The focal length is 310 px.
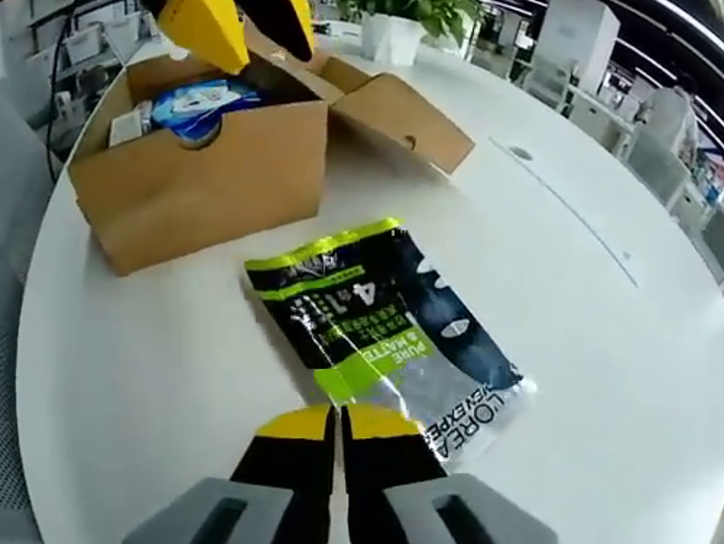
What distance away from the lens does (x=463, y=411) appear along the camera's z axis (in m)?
0.149

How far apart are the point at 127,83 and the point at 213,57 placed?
0.324 metres

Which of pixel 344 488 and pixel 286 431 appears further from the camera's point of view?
pixel 344 488

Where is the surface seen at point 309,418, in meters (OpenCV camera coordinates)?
(-0.017, 0.050, 0.095)

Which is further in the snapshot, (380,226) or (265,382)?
(380,226)

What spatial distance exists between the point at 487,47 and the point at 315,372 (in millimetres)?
6465

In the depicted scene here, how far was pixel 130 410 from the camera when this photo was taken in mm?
115

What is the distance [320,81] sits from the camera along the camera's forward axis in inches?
14.35

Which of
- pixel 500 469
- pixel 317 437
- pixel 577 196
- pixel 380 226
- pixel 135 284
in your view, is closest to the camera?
pixel 317 437

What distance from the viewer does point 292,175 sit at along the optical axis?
0.606ft

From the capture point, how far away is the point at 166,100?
0.915ft

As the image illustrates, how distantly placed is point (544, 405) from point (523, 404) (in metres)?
0.018

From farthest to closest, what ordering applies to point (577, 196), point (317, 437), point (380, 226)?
point (577, 196) > point (380, 226) > point (317, 437)

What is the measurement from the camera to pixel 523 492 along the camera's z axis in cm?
12.1

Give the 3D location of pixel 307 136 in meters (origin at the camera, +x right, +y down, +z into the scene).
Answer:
(-0.032, -0.081, 0.168)

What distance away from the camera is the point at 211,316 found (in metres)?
0.161

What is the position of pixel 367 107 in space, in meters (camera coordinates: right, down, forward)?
(0.005, -0.102, 0.170)

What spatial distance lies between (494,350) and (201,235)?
0.666 feet

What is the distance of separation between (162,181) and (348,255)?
0.406 feet

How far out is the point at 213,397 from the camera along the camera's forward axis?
0.133 metres

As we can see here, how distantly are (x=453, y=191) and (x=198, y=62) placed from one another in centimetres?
35.8

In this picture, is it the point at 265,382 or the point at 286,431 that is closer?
the point at 286,431

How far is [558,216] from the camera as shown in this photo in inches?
11.70
